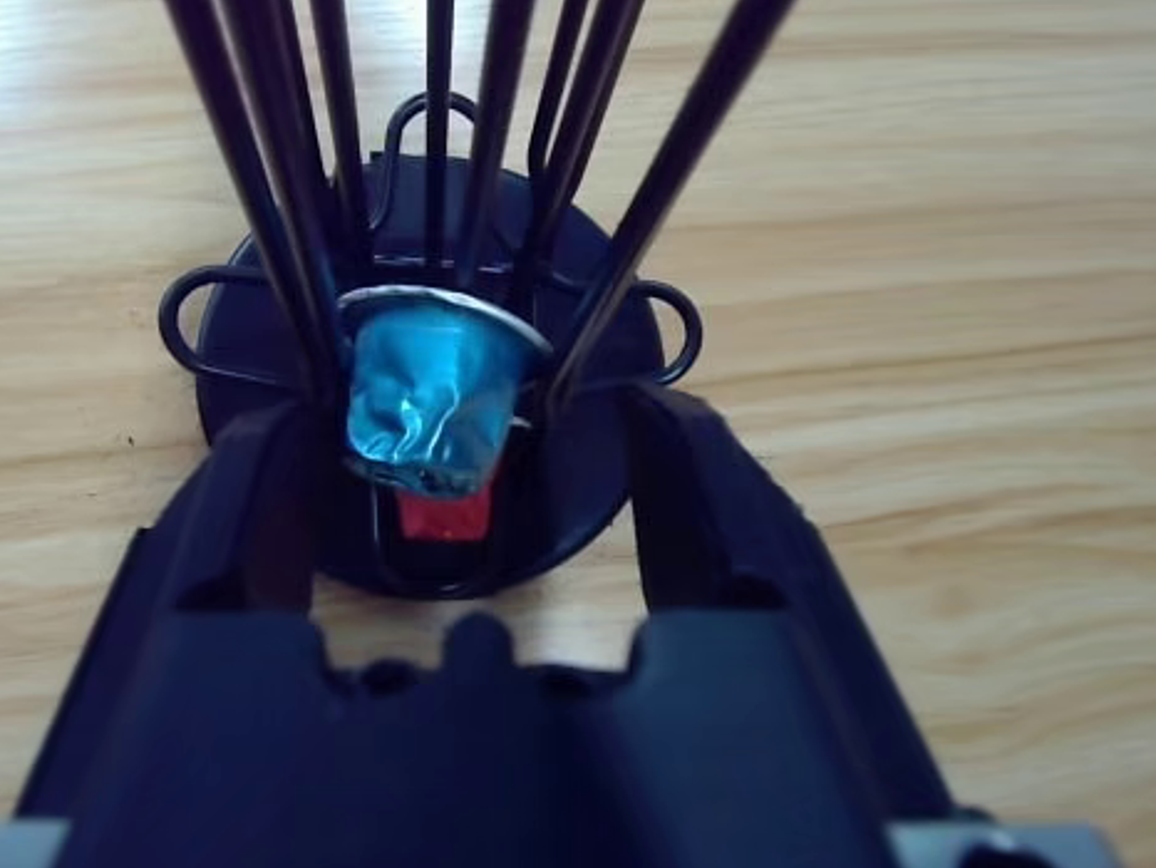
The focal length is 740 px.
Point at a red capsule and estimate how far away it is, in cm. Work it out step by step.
Position in the image: (447, 519)
Edge pixels: (401, 522), (489, 508)
Apparent span = √((489 - 401)² + (522 - 508)²) = 89 px
Physical span ≈ 1.7 cm
Depth = focal length × physical span / apparent span = 740 × 1.7 / 89 = 14.1 cm
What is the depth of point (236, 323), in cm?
16.8
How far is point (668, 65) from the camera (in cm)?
21.1
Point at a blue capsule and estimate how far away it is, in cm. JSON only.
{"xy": [442, 395], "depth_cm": 10.8}
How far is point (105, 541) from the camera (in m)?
0.16
